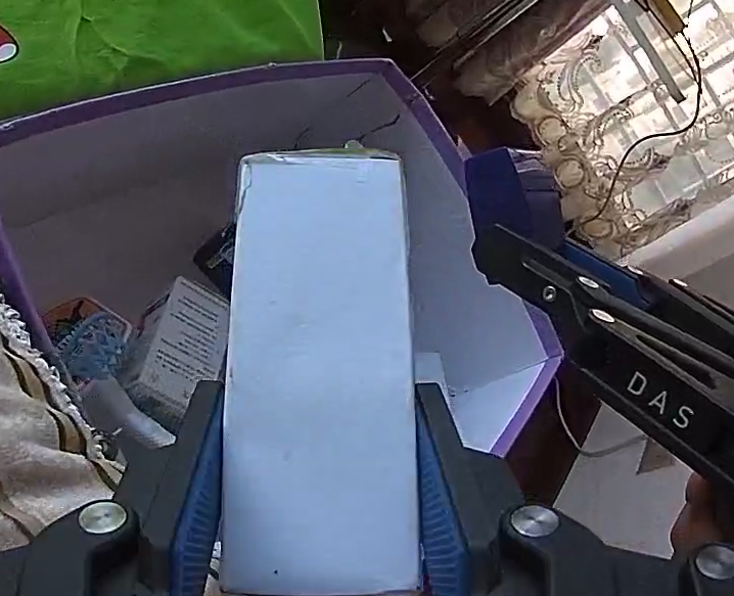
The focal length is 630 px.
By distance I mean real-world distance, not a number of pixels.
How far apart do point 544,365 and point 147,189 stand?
0.286 m

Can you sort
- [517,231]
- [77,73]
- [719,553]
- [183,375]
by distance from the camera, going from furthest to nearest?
[183,375], [77,73], [517,231], [719,553]

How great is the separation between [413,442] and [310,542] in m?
0.024

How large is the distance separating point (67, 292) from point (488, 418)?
0.267 m

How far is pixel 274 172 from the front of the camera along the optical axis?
121 mm

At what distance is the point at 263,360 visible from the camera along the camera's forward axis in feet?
0.351

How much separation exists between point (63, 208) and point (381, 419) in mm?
286

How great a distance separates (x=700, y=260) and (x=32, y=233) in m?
1.504

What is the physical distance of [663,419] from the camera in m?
0.142

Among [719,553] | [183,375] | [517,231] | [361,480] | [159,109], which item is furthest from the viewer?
[183,375]

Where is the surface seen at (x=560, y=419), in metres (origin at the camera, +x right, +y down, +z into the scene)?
(0.478, 0.304, 1.488)

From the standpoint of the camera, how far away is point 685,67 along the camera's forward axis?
4.169ft

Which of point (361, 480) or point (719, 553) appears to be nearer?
point (719, 553)

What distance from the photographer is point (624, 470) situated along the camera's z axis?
125.1cm

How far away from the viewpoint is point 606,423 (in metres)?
1.490

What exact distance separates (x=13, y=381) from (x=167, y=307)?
0.570ft

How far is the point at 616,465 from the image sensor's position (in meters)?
1.290

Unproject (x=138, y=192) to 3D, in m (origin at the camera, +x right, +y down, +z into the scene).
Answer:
(-0.141, -0.064, 0.368)

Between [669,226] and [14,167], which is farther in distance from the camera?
[669,226]

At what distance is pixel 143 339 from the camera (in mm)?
307

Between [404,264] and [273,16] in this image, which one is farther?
[273,16]

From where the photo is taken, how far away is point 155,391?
29.3 cm

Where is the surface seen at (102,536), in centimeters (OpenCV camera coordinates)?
(-3.3, 3.1, 7.1)
